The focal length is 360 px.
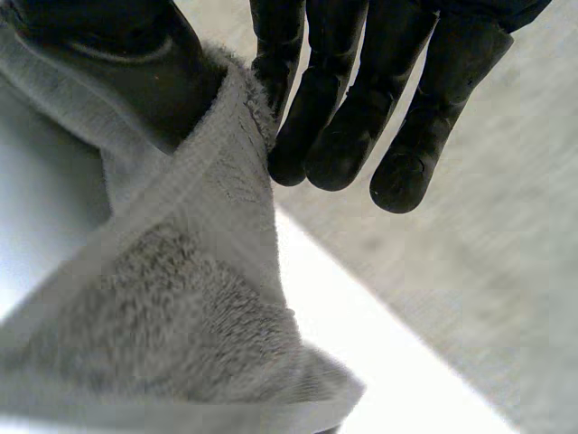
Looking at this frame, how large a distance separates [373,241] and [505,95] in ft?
0.99

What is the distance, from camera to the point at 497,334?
1.781ft

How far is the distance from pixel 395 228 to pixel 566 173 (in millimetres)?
250

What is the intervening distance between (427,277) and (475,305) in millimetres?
81

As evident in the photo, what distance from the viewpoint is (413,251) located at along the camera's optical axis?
594 mm

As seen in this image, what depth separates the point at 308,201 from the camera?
677mm

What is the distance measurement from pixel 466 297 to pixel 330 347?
25.0cm

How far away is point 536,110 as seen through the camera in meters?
0.51

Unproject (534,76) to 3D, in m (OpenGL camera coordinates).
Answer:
(0.358, 0.198, -0.507)

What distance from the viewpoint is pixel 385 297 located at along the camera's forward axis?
0.62 meters

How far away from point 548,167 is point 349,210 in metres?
0.30

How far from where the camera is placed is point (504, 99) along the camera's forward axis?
20.69 inches

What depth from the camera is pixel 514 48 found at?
20.39 inches

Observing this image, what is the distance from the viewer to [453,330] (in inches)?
22.48

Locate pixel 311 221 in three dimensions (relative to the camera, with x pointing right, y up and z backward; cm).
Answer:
(4.8, -1.3, -67.7)

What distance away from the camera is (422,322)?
0.59 meters

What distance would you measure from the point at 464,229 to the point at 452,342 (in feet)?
0.61

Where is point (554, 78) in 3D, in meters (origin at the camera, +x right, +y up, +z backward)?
(0.378, 0.191, -0.497)
